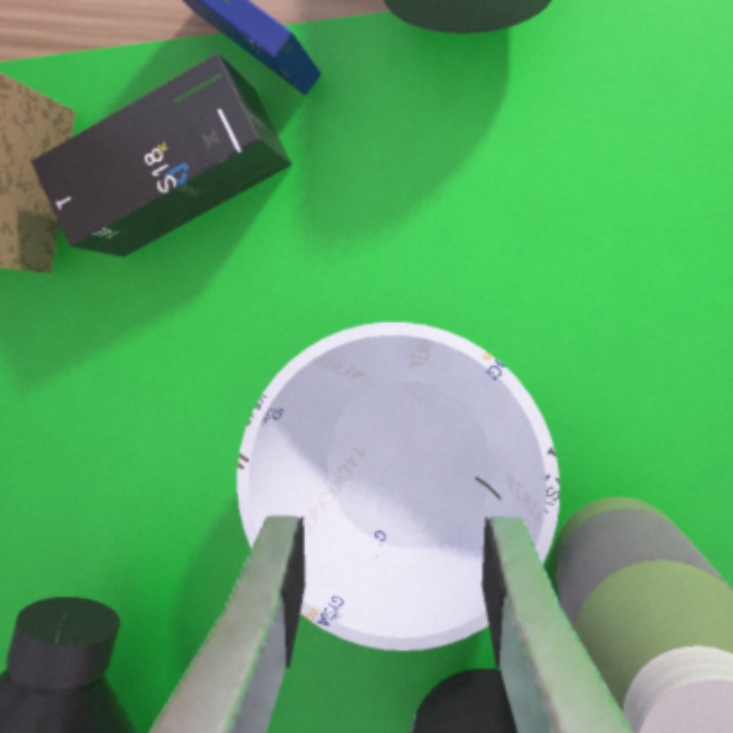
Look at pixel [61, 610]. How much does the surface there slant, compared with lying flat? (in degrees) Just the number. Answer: 90
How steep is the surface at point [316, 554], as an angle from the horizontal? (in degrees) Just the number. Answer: 61
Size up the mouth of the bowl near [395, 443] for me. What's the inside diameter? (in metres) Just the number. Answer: 0.089
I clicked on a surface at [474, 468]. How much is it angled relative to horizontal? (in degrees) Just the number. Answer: 0
